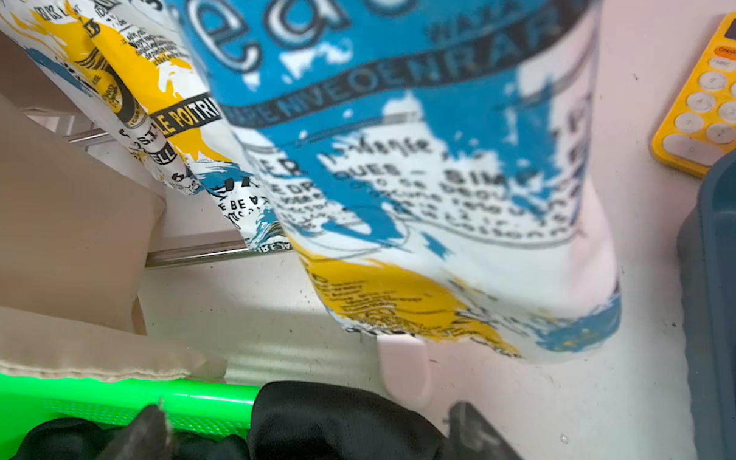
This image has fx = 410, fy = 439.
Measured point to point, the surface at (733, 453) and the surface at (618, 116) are 24cm apart.
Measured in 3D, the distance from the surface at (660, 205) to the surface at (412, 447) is 26cm.
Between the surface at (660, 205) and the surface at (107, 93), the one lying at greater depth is the surface at (660, 205).
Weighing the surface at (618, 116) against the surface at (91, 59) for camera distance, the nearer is the surface at (91, 59).
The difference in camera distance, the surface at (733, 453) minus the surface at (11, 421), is -6cm.
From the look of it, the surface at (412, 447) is 21cm from the camera.
